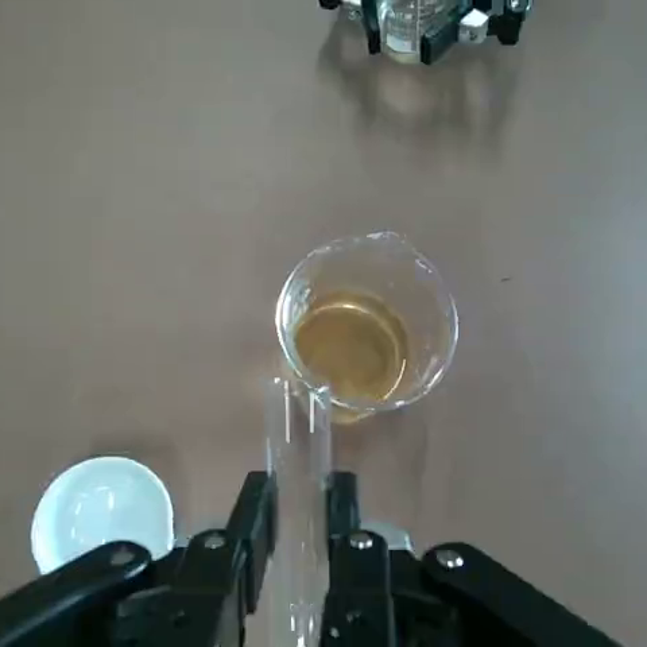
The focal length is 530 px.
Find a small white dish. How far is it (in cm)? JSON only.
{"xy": [103, 511], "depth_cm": 26.1}
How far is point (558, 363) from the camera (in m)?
0.336
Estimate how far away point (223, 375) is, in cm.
30.6
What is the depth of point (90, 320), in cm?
30.6
